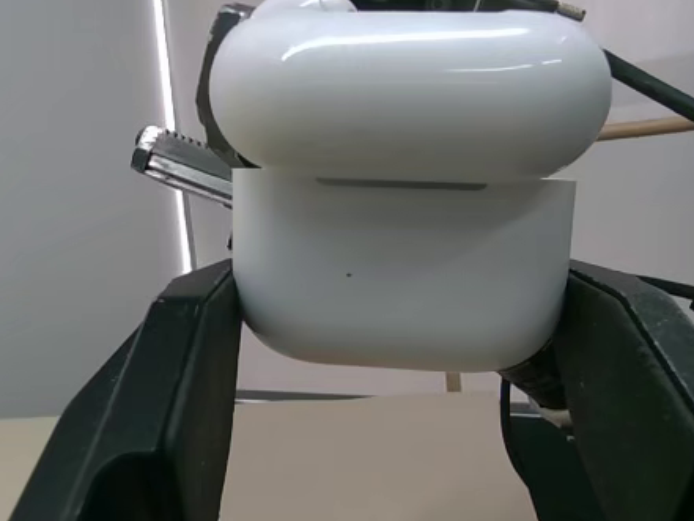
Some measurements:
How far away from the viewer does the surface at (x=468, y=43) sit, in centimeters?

7.0 cm

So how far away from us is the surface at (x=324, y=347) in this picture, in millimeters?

89 mm

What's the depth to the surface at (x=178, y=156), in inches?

5.8 in

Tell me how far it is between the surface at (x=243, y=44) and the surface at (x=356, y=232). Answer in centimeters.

2.9 cm

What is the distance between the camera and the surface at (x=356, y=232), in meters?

0.085 m

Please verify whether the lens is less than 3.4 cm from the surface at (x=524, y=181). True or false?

false

